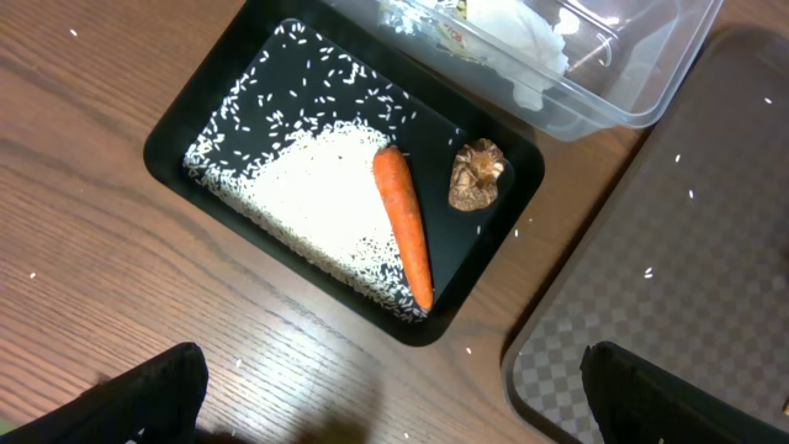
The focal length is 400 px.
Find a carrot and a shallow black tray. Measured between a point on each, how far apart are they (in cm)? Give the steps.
Carrot: pixel (390, 167), depth ≈ 32.5 cm
Shallow black tray: pixel (456, 242), depth ≈ 34.6 cm
Offset across the image ≈ 8.4 cm
Depth offset = 34.6 − 32.5 = 2.1 cm
Total distance = √(offset across the image² + depth offset²) = √(8.4² + 2.1²) = 8.7 cm
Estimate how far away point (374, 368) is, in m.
0.34
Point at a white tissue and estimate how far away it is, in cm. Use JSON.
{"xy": [497, 22], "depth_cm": 33.4}
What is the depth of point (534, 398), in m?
0.34
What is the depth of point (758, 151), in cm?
35.9
